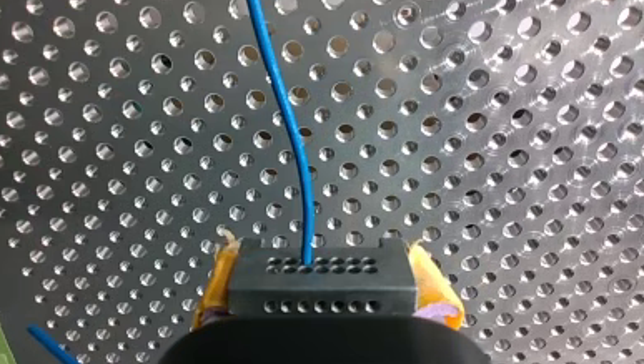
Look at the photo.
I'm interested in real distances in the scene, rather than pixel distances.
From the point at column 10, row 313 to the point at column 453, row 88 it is 11 inches.
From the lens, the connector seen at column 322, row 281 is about 4 inches away.
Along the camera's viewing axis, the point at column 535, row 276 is 11 inches out.
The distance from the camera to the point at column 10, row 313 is 12 inches.
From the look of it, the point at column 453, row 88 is 9 inches from the camera.
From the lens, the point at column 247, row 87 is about 9 inches away.
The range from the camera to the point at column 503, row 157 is 9 inches.
